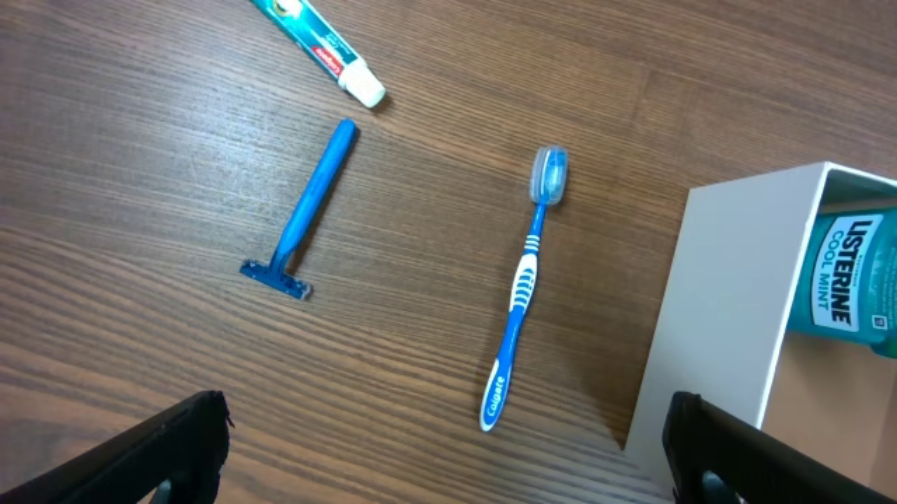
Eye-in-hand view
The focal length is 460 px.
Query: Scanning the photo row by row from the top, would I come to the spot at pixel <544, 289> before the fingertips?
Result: yes
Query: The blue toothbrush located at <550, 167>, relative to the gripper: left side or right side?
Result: right
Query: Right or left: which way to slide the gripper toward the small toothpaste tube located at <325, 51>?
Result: left
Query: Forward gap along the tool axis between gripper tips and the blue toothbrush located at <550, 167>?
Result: approximately 20 cm
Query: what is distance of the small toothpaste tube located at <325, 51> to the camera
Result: approximately 27 cm
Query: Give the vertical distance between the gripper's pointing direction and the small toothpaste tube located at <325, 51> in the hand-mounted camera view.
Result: 6 cm up
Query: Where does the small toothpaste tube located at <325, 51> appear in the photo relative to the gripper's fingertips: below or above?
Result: above
